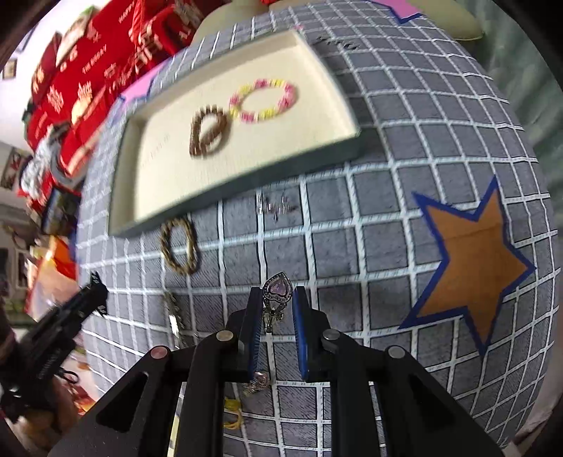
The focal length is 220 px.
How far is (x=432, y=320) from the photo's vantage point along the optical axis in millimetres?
127

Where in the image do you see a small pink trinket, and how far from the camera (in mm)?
(260,379), 161 mm

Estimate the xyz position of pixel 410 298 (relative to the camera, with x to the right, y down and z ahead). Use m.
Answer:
(0.101, 0.043, 0.136)

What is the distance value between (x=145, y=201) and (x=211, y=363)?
0.807 feet

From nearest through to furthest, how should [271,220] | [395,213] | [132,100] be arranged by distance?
1. [395,213]
2. [271,220]
3. [132,100]

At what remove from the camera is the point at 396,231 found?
146mm

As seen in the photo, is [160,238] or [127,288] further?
[127,288]

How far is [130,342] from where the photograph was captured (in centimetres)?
22.4

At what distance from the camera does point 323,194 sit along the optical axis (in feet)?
0.554

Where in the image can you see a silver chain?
[174,313]

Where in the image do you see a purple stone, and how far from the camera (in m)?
(278, 288), 0.124 m

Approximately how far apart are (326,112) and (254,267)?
15.8 cm

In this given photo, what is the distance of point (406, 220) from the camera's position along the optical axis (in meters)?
0.145

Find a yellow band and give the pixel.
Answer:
(235,408)

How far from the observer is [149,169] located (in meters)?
0.244

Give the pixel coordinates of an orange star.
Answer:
(470, 256)

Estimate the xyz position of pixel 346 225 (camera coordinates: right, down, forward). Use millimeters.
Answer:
(54, -11, 159)

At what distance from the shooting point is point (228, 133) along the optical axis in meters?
0.206

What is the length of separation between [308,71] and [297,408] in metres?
0.345

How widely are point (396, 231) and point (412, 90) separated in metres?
0.158

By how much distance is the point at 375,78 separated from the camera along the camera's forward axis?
0.165 meters

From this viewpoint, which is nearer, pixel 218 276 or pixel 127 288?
pixel 218 276
